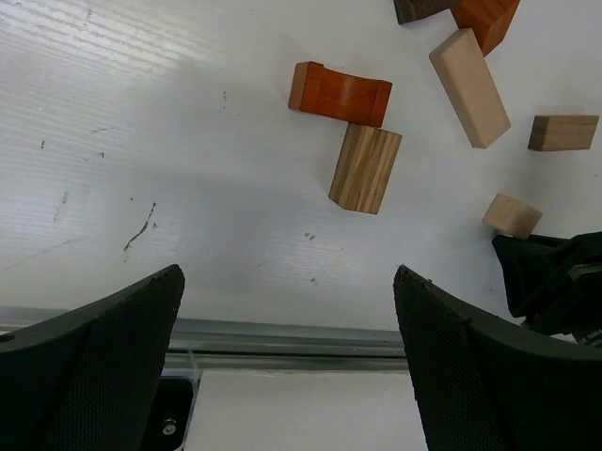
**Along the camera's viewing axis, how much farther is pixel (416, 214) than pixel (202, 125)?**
0.078m

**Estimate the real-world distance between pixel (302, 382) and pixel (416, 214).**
0.184m

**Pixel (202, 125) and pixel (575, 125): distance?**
0.315m

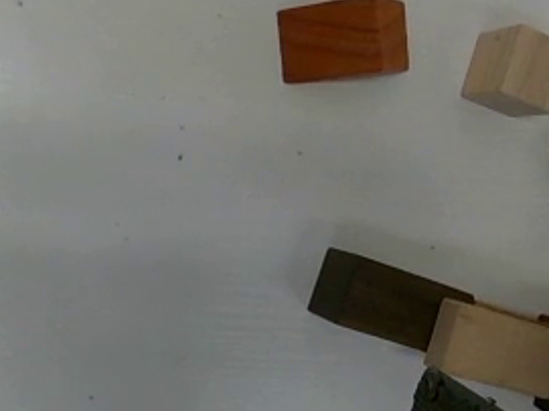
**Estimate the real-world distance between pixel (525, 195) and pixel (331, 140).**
0.104m

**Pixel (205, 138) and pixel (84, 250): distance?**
0.067m

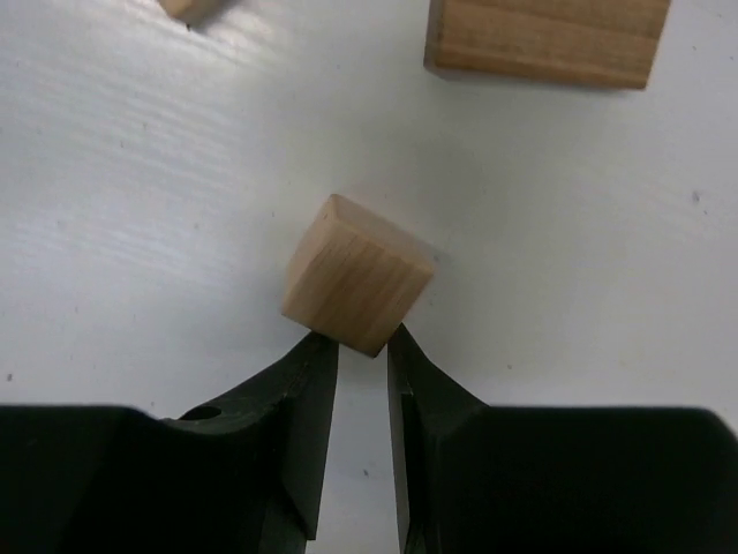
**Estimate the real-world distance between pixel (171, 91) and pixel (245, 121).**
0.020m

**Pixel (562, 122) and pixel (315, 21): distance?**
0.077m

